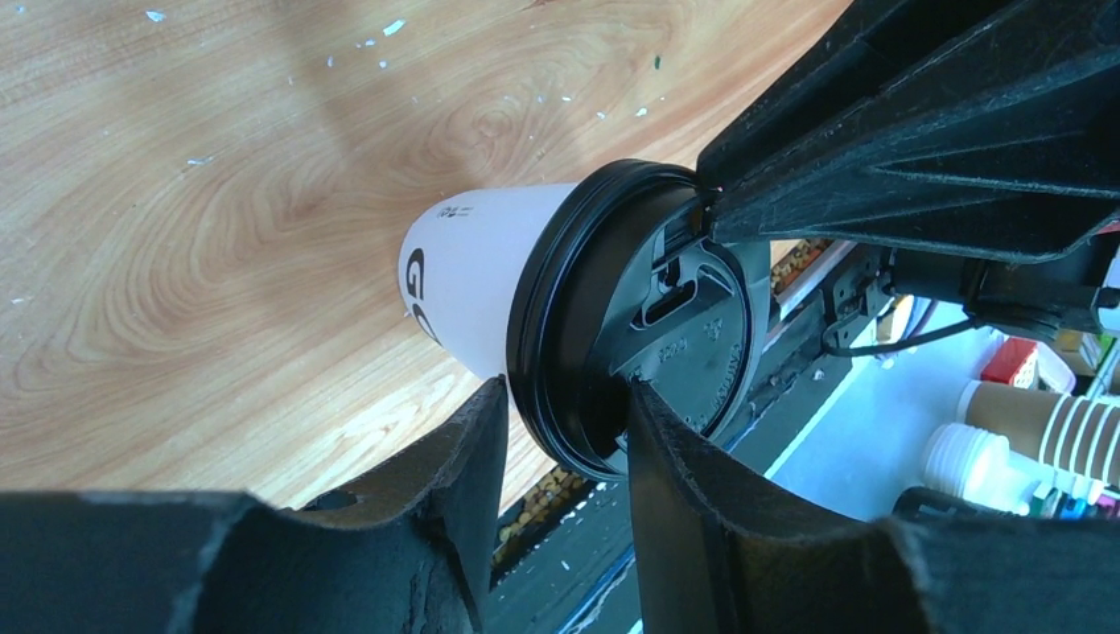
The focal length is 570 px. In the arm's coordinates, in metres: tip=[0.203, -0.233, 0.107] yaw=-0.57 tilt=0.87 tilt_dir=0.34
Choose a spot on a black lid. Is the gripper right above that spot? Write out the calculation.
Black lid: pixel (631, 297)
Spot straight below the gripper: (564, 389)
Offset right in the image ≈ 0.005 m
Offset up in the image ≈ 0.027 m
Image right, in the arm's axes = (cos(yaw), sin(yaw)) = (cos(-0.57), sin(-0.57)) = (0.842, -0.540)
Image up, in the arm's axes = (-sin(yaw), cos(yaw)) = (0.540, 0.842)
Move = offset right × image right + offset up × image up = 0.005 × (0.842, -0.540) + 0.027 × (0.540, 0.842) = (0.019, 0.020) m
New position = tip + move = (0.203, -0.233) + (0.019, 0.020) = (0.222, -0.213) m
Length of the move = √(0.019² + 0.020²) = 0.028 m
Lined up (within 0.02 m)? 0.028 ≥ 0.02, so no
